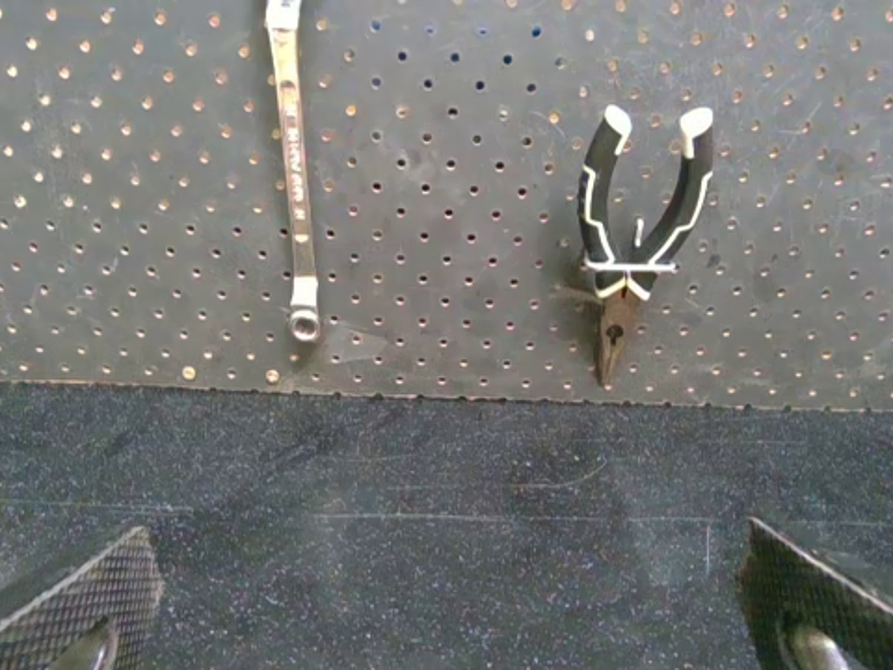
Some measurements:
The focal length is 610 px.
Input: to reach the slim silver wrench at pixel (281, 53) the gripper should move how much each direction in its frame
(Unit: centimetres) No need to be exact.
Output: 9cm left, then 7cm up, then 23cm forward
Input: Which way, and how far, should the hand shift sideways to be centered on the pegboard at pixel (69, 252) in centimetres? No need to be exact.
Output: 22cm left
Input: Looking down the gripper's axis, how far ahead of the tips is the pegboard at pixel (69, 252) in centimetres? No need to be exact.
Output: around 24cm
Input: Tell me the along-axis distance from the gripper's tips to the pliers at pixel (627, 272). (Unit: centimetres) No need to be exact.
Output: around 22cm
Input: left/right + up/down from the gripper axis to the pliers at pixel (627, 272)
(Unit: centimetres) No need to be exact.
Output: 8cm right, then 3cm down
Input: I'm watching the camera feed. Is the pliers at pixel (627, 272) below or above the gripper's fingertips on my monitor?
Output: above
